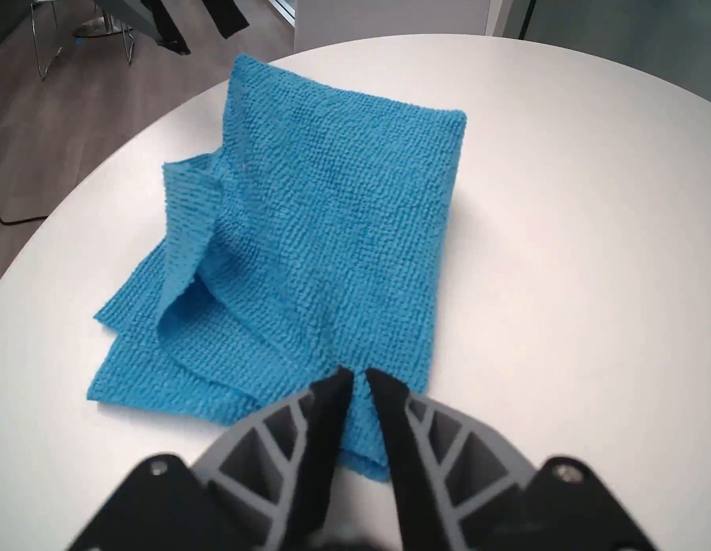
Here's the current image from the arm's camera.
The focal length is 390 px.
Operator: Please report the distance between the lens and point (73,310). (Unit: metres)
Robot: 0.127
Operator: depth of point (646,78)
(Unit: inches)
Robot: 17.2
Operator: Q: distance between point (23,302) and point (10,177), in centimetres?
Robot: 180.7
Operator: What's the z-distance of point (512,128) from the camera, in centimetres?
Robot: 26.2
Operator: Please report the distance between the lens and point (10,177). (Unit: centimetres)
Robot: 135.2
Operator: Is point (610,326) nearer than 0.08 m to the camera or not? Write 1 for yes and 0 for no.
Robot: 0
